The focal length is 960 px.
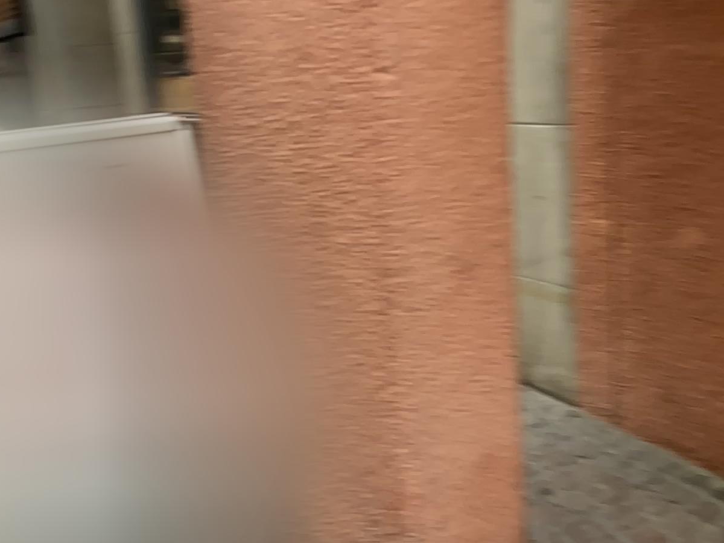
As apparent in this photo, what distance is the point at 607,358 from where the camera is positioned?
2.86 metres

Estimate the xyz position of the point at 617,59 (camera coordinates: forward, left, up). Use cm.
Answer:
(260, -68, 57)

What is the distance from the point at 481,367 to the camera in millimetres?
1877

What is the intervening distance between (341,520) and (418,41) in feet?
3.06

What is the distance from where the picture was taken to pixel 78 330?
2.02 metres

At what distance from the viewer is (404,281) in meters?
1.71

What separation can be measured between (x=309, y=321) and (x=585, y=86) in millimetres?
1294

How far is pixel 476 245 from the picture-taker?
1814 millimetres

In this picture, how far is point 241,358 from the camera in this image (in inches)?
83.3

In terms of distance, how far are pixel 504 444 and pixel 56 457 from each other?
93 cm

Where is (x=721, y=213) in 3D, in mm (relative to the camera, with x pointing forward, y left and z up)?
(2467, -896, 146)

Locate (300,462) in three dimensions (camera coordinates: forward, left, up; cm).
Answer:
(197, 13, -39)

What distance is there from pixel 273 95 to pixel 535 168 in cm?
137

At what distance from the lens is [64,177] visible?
2.02m

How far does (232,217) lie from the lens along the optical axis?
2.00 metres

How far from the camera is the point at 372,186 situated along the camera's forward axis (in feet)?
5.46

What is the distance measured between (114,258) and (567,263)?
1.44 meters
